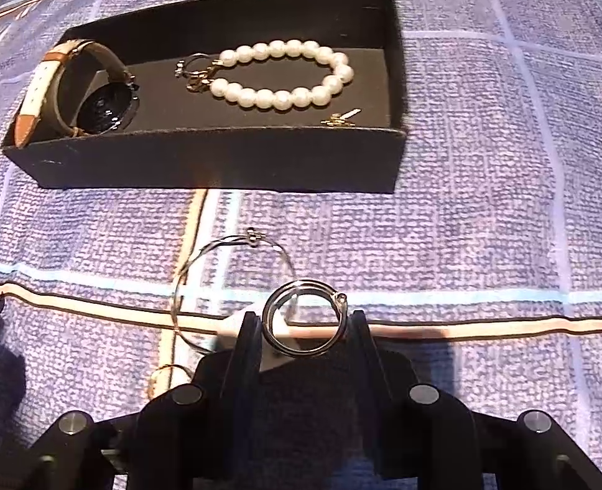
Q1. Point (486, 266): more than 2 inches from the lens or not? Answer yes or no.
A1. yes

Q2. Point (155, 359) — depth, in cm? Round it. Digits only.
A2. 14

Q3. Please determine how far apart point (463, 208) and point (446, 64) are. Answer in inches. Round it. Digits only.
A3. 3

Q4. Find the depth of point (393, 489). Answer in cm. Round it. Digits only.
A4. 11

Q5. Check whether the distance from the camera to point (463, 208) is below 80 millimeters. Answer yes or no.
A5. no

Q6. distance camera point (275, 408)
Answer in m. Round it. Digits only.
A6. 0.13

